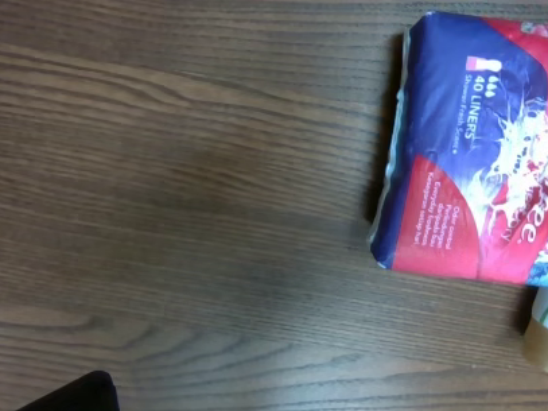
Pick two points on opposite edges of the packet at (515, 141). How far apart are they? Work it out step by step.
Actual size ≈ 12.9 cm
Edges: (492, 281), (535, 24)
Size in the image = √((535 − 492)² + (281 − 24)²) = 261 px
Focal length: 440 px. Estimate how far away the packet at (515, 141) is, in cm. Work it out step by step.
Depth = focal length × actual size ÷ size in the image = 440 × 12.9 ÷ 261 = 21.7 cm
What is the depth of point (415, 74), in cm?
21.4
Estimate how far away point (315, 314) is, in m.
0.298
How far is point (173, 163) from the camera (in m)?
0.268
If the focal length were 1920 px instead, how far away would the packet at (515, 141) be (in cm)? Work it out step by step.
Depth = focal length × actual size ÷ size in the image = 1920 × 12.9 ÷ 261 = 94.9 cm
